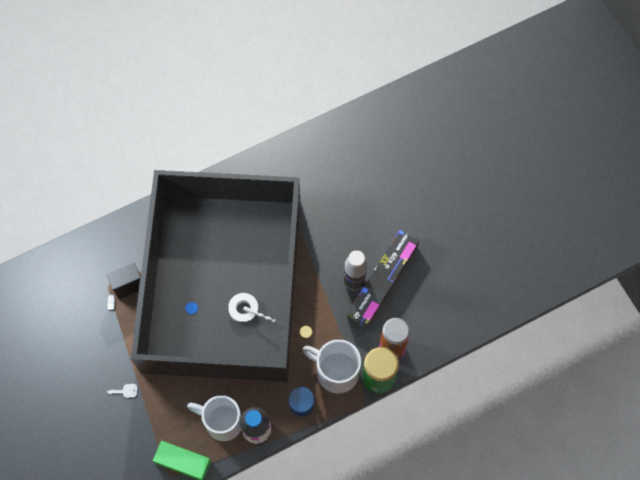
[INFO] depth to the bottle at <355, 271>: 2.17 m
[INFO] depth to the mug at <336, 365>: 2.21 m
[INFO] the block at <182, 460> depth: 2.12 m
[INFO] the can at <380, 370> distance to camera: 2.09 m
